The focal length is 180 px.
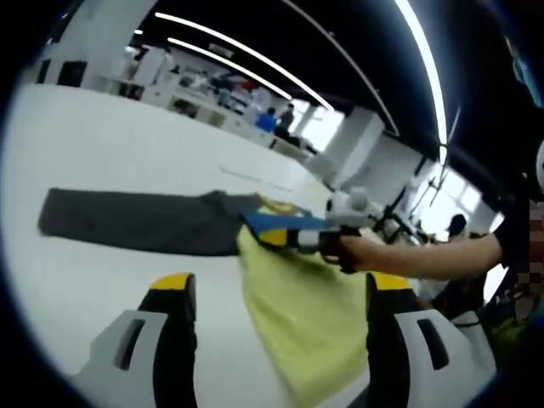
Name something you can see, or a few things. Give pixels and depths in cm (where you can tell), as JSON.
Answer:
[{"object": "bench", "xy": [110, 144]}, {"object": "dark grey sleeve", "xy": [136, 223], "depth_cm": 18.1}]

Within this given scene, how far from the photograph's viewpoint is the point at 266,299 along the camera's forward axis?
0.657ft

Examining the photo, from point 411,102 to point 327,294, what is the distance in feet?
13.025

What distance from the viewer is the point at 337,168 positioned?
4190mm

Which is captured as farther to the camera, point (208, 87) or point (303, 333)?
point (208, 87)

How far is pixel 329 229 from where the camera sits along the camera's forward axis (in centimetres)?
28.3

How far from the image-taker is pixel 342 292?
0.943 feet

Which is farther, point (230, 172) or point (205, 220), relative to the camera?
point (230, 172)

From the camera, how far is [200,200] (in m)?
0.309

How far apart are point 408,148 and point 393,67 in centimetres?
261.3

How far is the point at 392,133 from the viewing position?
422.5 centimetres

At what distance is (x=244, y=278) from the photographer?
219 millimetres

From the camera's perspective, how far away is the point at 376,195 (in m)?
4.256

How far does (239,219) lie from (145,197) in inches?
6.74

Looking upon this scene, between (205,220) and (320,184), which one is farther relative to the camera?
(320,184)

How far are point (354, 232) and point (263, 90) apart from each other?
6.412 meters

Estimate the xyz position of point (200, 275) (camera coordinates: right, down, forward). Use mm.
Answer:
(-93, 90, 184)

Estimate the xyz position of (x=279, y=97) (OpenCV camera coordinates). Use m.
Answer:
(-0.007, -3.611, 5.692)
